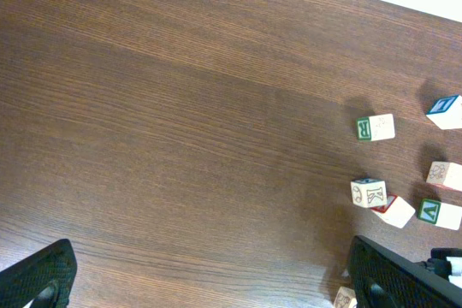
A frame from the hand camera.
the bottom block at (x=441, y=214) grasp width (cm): 3
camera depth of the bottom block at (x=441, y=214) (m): 0.35
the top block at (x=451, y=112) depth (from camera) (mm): 345
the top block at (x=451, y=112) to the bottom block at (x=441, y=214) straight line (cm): 13
